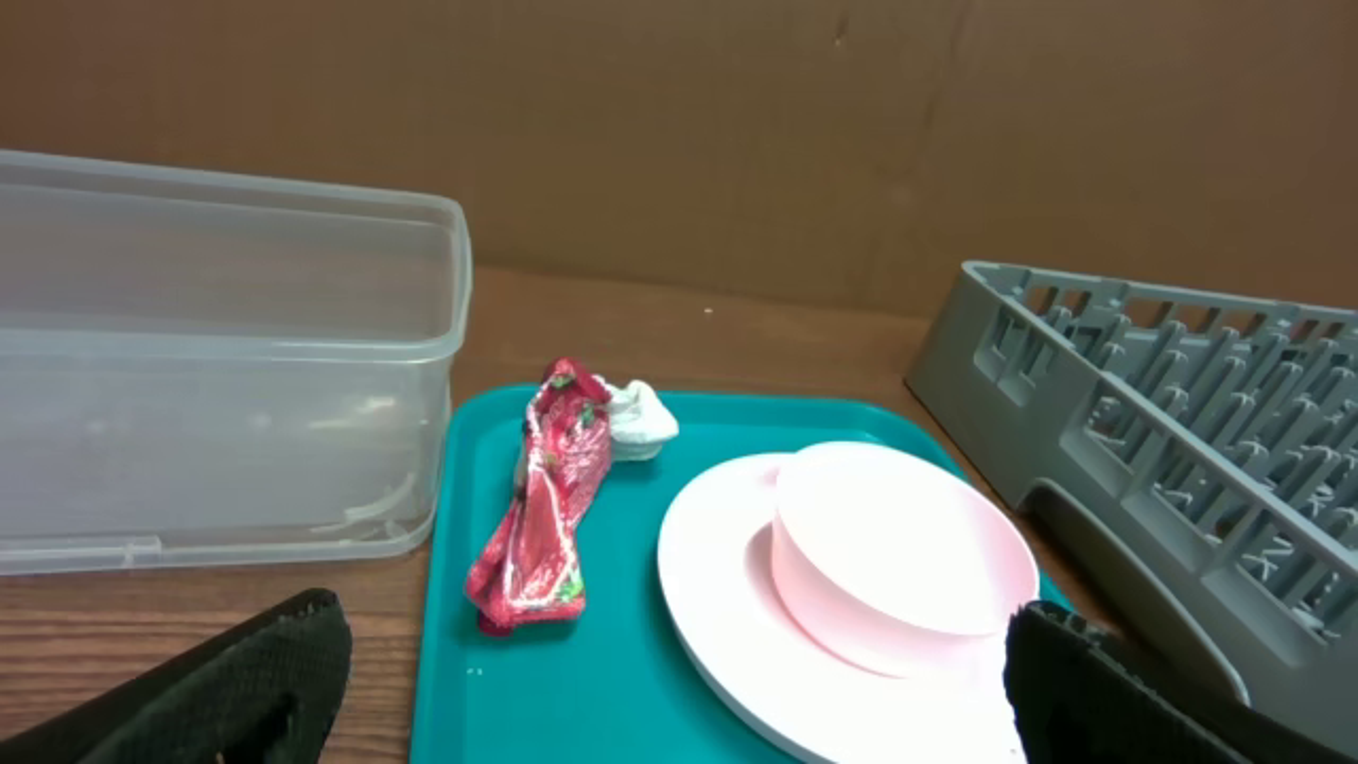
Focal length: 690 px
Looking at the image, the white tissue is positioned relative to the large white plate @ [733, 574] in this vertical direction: up.
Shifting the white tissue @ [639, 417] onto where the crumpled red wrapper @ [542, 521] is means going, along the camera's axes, 3.9 centimetres left, 4.2 centimetres down and 6.9 centimetres back.
